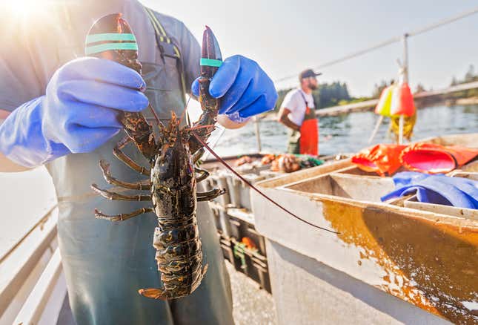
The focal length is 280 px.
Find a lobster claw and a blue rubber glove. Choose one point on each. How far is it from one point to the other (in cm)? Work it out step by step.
Lobster claw: pixel (204, 96), depth ≈ 40.0 cm
Blue rubber glove: pixel (241, 89), depth ≈ 41.5 cm
Gap in the image plane ≈ 5.4 cm
Depth gap = 41.5 − 40.0 = 1.5 cm
Distance = √(gap in the image plane² + depth gap²) = √(5.4² + 1.5²) = 5.6 cm
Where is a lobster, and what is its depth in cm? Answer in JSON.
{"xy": [165, 165], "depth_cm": 43.8}
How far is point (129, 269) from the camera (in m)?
0.433
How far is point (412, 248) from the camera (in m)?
0.323
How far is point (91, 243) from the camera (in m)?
0.417
